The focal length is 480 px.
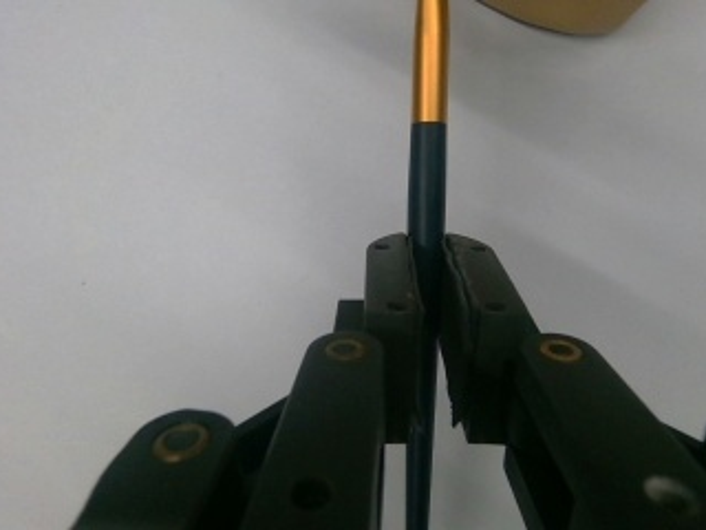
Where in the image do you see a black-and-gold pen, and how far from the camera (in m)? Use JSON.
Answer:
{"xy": [426, 142], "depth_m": 0.086}

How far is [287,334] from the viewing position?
0.503 ft

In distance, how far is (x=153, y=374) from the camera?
6.30 inches

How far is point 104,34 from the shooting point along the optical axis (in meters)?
0.177

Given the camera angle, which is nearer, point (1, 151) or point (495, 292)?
point (495, 292)

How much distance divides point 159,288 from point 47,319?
41 millimetres

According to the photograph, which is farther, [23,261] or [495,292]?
[23,261]

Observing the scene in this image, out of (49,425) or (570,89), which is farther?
(49,425)

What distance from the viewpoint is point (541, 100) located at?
0.478 ft

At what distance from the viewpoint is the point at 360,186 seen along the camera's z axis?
0.154 metres

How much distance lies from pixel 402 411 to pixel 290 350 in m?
0.086

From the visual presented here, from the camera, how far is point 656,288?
0.439ft

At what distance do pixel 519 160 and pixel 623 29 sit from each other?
5.2cm

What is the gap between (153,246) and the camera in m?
0.164

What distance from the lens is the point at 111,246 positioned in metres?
0.167

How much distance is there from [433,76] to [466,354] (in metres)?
0.048

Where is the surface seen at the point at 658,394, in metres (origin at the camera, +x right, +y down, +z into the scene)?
(0.088, 0.037, 0.131)

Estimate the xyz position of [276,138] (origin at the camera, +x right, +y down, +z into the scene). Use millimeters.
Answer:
(-25, -42, 161)
